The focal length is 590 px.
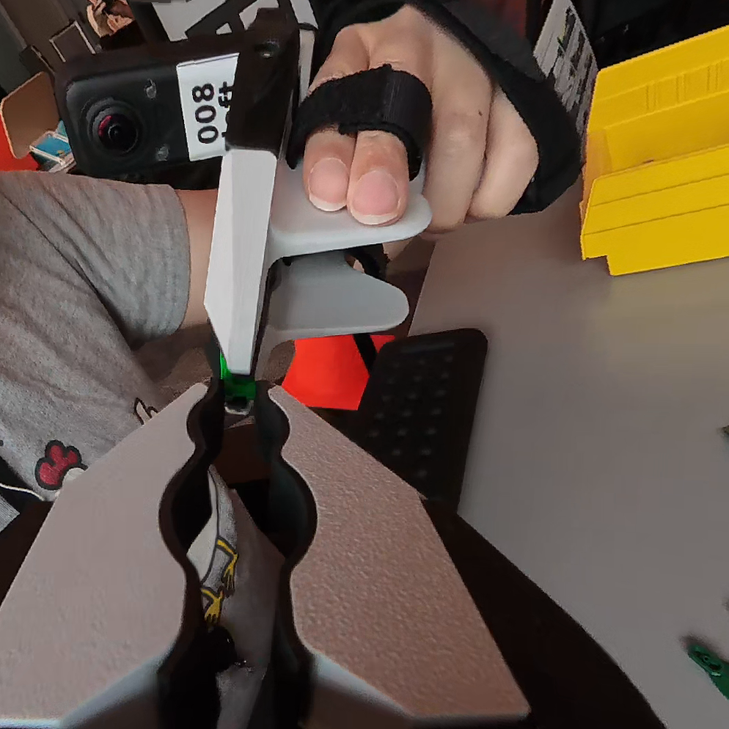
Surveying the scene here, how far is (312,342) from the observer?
1617 millimetres

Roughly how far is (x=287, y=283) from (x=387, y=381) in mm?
346

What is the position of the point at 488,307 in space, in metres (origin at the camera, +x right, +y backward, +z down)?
(0.109, -0.609, -0.049)

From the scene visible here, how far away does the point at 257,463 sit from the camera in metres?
0.677

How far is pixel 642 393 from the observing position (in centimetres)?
46.9

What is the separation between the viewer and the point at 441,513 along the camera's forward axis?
0.094 metres

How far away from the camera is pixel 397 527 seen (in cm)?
9.0

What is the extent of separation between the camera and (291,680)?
7.0cm

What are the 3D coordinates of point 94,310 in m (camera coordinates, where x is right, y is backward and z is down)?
(-0.193, -0.397, -0.038)

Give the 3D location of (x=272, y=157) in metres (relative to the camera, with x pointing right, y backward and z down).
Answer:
(-0.027, -0.166, -0.055)

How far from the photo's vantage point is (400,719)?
0.202 ft

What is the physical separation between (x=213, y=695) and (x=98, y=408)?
0.206 metres

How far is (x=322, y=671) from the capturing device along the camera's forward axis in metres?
0.066

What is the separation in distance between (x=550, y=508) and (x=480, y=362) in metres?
0.154

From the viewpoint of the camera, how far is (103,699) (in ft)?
0.188
